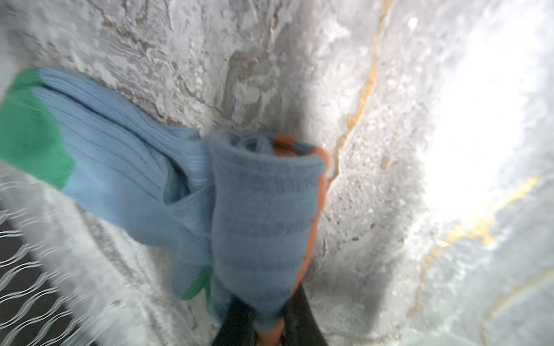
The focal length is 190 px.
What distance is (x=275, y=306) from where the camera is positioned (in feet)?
0.21

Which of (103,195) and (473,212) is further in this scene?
(103,195)

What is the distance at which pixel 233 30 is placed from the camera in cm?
6.2

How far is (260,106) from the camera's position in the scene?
68 millimetres

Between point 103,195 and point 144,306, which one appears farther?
point 144,306

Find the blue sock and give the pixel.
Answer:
(260, 216)

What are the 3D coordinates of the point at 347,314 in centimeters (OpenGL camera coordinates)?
(3.5, -6.5, -8.9)

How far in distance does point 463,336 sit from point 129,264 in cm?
23.4

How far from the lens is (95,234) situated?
0.600 ft

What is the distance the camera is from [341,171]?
0.07 meters

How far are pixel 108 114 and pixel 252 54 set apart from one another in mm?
90

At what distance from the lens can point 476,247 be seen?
0.06 metres

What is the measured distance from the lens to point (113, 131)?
0.10m

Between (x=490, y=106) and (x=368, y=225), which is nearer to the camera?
(x=490, y=106)

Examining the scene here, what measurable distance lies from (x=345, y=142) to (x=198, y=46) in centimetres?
6.0

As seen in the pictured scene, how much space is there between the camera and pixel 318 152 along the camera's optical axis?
62mm

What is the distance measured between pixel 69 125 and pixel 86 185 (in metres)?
0.04

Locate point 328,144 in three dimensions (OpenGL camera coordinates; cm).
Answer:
(1.8, 0.6, -6.4)
